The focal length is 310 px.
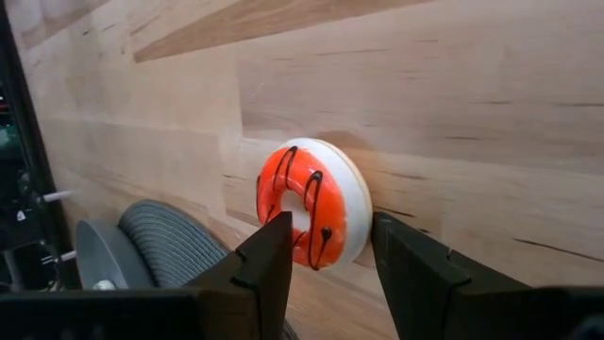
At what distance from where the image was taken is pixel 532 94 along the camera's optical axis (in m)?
0.080

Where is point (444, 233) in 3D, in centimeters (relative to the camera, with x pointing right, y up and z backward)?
(4.7, -2.1, -10.3)

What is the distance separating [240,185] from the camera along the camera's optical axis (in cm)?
17.0

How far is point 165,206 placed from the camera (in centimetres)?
22.9

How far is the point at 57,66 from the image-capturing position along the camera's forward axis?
1.112 ft

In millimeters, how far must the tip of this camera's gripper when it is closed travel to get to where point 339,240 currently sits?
6

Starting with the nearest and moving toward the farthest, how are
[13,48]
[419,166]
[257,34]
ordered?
[419,166], [257,34], [13,48]

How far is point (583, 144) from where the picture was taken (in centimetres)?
7.6

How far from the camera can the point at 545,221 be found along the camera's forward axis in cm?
8.5

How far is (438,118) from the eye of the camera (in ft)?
0.317

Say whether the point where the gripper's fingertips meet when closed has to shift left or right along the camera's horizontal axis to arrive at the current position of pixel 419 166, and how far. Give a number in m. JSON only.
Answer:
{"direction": "right", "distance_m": 0.028}

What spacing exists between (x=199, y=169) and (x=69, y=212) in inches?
16.81

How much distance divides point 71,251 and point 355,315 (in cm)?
57.9

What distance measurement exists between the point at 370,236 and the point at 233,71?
4.02 inches

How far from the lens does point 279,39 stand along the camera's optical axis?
13.0 centimetres

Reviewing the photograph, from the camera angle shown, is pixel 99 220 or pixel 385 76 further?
pixel 99 220

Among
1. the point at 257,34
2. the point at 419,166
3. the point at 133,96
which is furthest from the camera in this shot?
the point at 133,96

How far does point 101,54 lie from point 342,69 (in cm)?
23.3

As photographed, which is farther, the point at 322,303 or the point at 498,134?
the point at 322,303

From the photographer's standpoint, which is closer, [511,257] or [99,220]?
[511,257]

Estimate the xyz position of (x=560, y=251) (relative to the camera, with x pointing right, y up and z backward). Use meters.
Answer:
(0.070, -0.022, -0.084)

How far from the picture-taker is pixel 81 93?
0.304m

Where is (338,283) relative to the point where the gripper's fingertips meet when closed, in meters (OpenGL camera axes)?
(0.005, -0.035, -0.036)

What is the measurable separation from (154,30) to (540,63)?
19.8 centimetres

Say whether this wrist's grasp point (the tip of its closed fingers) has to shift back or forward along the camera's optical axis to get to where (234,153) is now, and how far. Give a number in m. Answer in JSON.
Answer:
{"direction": "forward", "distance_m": 0.057}

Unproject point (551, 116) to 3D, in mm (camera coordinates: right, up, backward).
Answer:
(63, 14, -78)

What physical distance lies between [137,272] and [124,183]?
81mm
